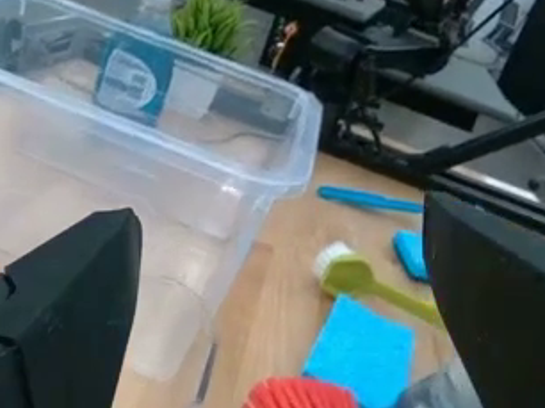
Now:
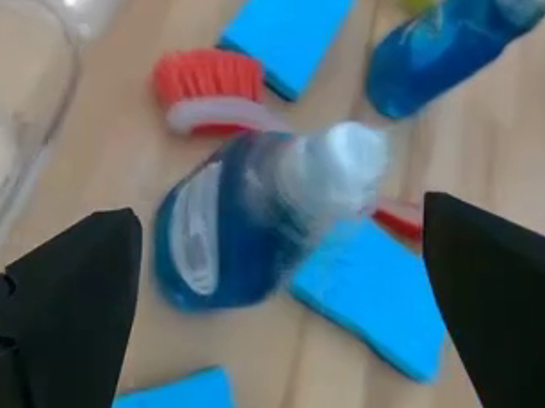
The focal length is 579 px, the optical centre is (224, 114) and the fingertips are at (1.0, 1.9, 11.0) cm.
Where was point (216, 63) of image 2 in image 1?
[309, 391]
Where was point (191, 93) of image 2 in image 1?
out of view
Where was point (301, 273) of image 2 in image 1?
out of view
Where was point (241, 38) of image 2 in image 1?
[321, 373]
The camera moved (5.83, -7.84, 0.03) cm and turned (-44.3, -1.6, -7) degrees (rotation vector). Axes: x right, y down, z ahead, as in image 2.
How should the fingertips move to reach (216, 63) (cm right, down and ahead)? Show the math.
In image 1: (309, 391)
Lens distortion: small
Without the rotation = (309, 391) rotated by (44.3, 1.6, 7) degrees = (316, -72)
Shift in y = -72 - 63 = -135 px
Pixels from centre = -72 - 114 = -186 px
Depth = (focal length × move down - pixels from centre × move ahead) / shift = (579 × (-7.84) - (-186) × 0.03) / (-135) = (-4539.36 - (-5.58)) / (-135) = -4533.78 / (-135) = 33.6 cm
Right of the camera = (x - centre x) × depth / focal length = (216 - 224) × 33.6 / 579 = -0.5 cm
Down from the camera = (y - centre y) × depth / focal length = (63 - 114) × 33.6 / 579 = -3.0 cm
Offset = (right, down, depth) - fingertips = (-0.5, -3.0, 33.6) - (1.0, 1.9, 11.0) = (-1.5, -4.9, 22.6) cm
Would closing now pinch that exact spot? no
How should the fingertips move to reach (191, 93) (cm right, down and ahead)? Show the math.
In image 1: out of view, so can't triangulate
Estimated depth ≈ 32.4 cm
Right of the camera = (x - centre x) × depth / focal length = (191 - 224) × 32.4 / 579 = -1.8 cm
Down from the camera = (y - centre y) × depth / focal length = (93 - 114) × 32.4 / 579 = -1.2 cm
Offset = (right, down, depth) - fingertips = (-1.8, -1.2, 32.4) - (1.0, 1.9, 11.0) = (-2.8, -3.1, 21.4) cm
Would closing now pinch that exact spot? no
